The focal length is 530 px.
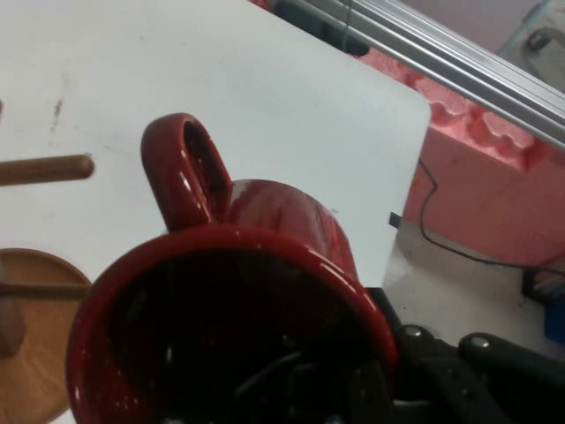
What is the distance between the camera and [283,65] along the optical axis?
2.160 feet

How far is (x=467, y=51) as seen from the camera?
36.19 inches

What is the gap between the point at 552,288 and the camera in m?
1.331

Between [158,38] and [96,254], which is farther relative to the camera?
[158,38]

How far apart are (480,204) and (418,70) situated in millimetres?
422

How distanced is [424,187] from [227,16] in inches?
27.72

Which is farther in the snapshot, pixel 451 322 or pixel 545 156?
pixel 451 322

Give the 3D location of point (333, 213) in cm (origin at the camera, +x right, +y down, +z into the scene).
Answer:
(5.5, 0.2, 58.3)

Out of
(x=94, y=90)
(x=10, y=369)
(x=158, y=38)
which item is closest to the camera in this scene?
(x=10, y=369)

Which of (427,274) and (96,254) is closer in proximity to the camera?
(96,254)

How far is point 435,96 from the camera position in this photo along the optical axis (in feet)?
3.504

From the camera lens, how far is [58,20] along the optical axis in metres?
0.586

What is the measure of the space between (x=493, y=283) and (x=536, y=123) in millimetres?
510

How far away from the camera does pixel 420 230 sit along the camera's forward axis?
132.8 centimetres

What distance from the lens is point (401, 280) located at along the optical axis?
1243 mm

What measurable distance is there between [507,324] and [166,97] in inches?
40.96

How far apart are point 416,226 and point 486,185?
0.226m

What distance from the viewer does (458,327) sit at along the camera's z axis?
48.67 inches

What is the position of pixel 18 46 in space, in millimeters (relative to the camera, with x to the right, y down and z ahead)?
(-274, -171, 556)

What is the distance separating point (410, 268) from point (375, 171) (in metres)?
0.689

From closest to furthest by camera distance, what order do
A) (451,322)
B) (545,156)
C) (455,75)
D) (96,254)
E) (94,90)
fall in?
(96,254)
(94,90)
(455,75)
(545,156)
(451,322)

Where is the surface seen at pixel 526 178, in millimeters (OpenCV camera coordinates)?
(500, -67, 1107)

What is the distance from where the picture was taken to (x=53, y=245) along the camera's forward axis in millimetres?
477
